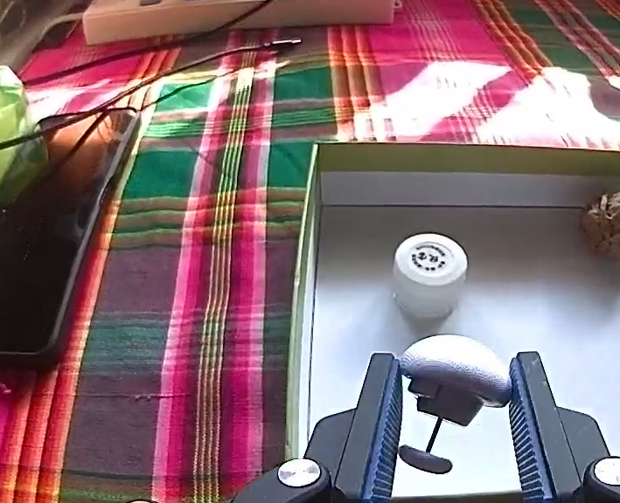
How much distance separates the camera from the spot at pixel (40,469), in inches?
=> 6.6 inches.
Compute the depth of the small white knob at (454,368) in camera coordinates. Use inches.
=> 4.1 inches.
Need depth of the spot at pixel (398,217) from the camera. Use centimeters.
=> 23.0 centimeters.
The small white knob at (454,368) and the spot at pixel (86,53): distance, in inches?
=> 15.6 inches.
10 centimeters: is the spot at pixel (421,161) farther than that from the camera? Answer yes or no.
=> Yes.
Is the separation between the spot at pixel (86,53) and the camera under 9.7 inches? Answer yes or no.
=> No.
